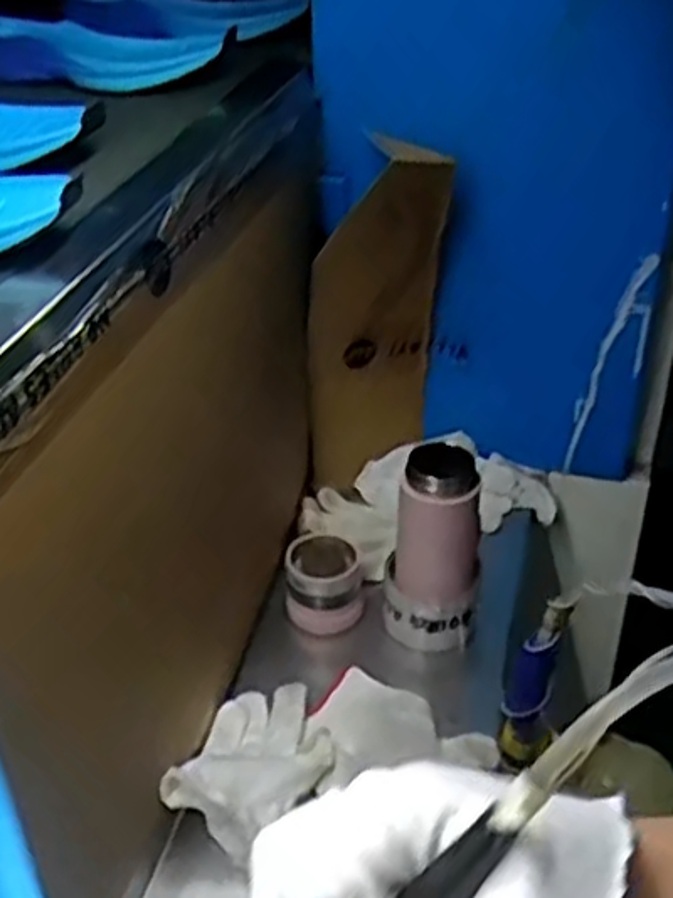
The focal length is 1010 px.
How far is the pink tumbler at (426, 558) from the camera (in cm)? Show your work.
Endpoints: (451, 443), (418, 650)
Real size ≈ 17.3 cm
Size in the image = √((451 − 418)² + (650 − 443)²) = 210 px
Distance = focal length × real size / size in the image = 1010 × 17.3 / 210 = 83.2 cm
